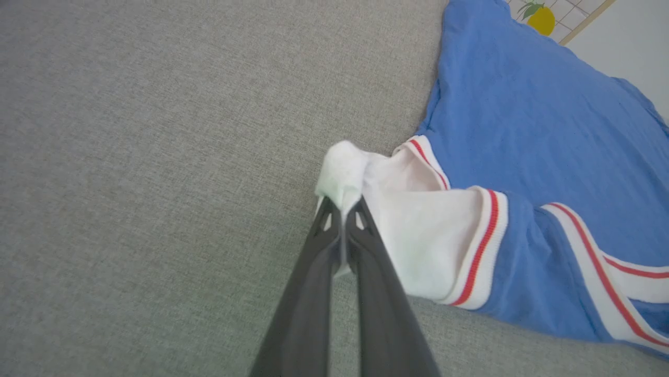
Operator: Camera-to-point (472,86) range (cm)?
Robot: 22
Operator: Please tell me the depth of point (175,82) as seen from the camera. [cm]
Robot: 15
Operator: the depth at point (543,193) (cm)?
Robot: 19
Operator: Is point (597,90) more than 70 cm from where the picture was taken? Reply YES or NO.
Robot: NO
